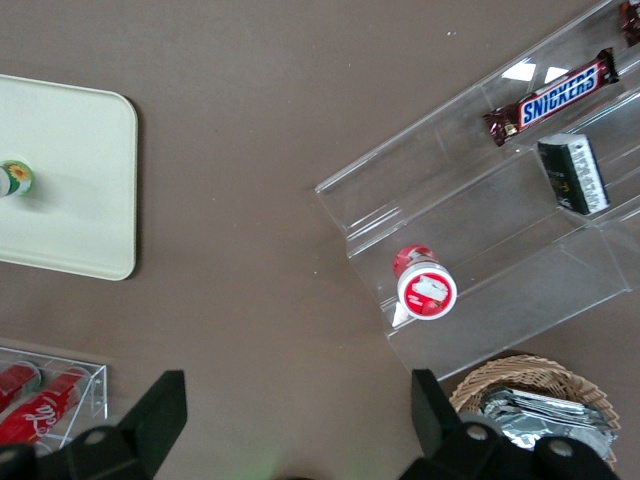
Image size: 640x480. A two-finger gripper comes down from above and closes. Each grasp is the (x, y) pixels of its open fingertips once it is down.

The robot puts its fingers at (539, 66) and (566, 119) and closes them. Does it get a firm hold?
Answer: Yes

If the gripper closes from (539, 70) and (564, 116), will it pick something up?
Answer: Yes

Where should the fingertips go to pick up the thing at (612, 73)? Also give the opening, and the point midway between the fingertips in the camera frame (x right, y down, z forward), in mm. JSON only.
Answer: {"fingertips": [[527, 76], [573, 112]], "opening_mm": 70, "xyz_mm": [265, -171, 447]}

